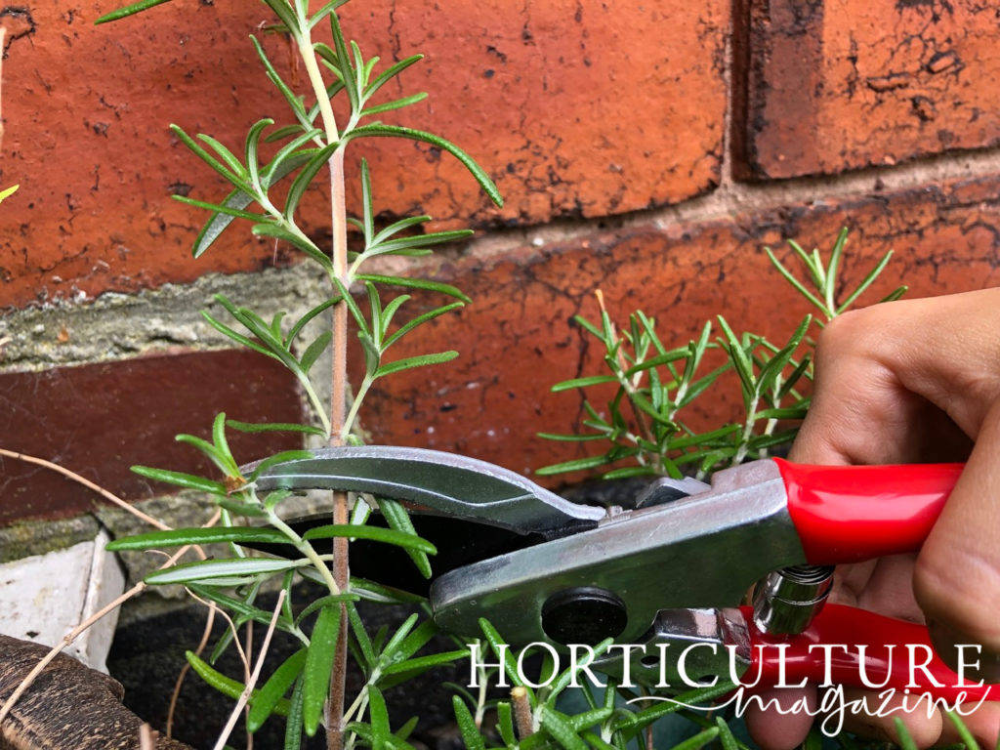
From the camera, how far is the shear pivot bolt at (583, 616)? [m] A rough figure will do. Maybe 0.23m.
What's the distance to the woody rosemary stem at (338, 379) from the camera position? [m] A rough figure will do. It's 0.23m away.
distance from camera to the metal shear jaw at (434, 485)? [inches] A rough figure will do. About 9in from the camera.
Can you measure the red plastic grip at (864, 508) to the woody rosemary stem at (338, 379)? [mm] roughly 84mm
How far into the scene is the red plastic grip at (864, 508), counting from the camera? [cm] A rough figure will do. I'd estimate 23cm.
